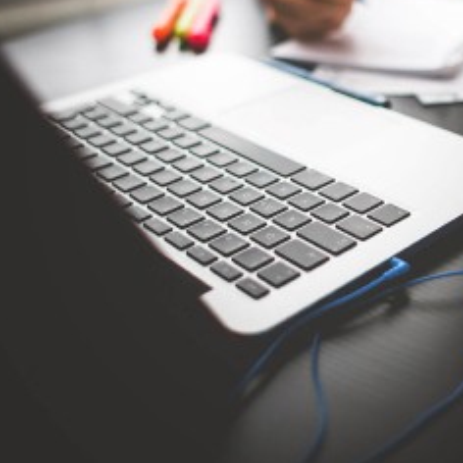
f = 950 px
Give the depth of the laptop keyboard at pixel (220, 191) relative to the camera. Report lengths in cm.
55.4cm
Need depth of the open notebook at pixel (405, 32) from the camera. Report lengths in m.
0.824m
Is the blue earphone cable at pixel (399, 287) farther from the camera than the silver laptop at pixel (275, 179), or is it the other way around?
The silver laptop
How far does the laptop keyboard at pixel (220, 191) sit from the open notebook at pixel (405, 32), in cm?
32.0cm
